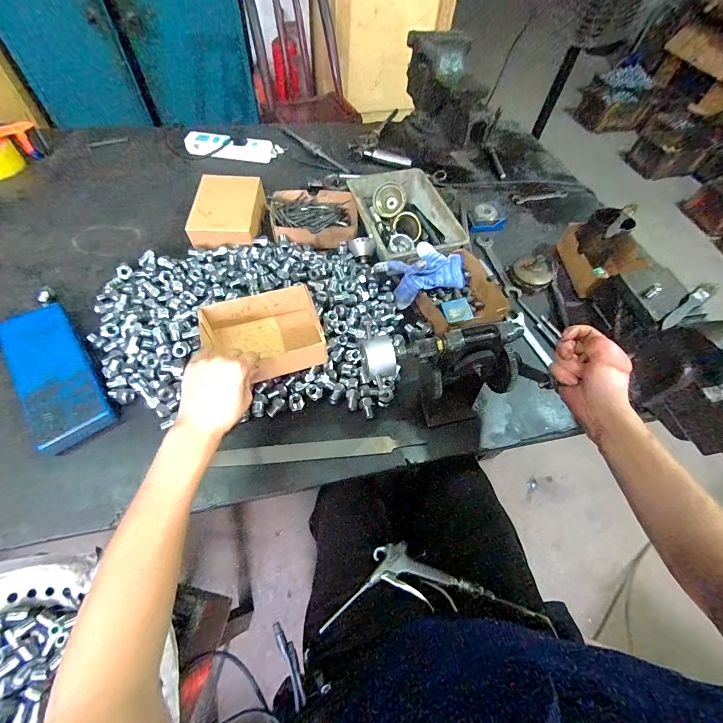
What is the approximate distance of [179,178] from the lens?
0.784 meters

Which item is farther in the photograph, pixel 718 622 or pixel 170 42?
pixel 170 42

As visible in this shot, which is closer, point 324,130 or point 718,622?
point 718,622

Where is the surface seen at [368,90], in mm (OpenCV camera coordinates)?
(36, -1458, 1841)

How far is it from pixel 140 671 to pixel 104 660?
27 mm

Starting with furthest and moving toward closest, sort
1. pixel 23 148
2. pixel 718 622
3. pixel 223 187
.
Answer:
1. pixel 23 148
2. pixel 223 187
3. pixel 718 622

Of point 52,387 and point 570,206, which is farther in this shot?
point 570,206

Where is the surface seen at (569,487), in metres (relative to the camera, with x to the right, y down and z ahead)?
(0.648, 0.392, 1.064)

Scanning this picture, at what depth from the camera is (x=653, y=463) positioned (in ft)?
1.185

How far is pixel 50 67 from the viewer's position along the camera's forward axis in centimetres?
160.9

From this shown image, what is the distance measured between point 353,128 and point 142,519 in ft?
3.384

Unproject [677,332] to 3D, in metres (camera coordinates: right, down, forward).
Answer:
(0.446, -0.041, 0.481)

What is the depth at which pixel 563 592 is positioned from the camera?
3.158 feet

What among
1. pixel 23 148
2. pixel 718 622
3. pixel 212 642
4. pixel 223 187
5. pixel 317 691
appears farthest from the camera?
pixel 23 148

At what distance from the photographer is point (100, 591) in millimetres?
250

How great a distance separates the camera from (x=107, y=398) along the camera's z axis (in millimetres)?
481

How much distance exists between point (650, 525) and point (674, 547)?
2.5 centimetres

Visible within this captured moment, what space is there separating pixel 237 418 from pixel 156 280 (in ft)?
1.244

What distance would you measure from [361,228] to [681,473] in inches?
25.40

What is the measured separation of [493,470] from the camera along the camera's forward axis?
1.117m

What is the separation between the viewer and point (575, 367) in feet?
1.320

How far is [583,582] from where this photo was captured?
3.161 feet

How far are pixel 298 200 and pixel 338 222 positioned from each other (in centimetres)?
9.5
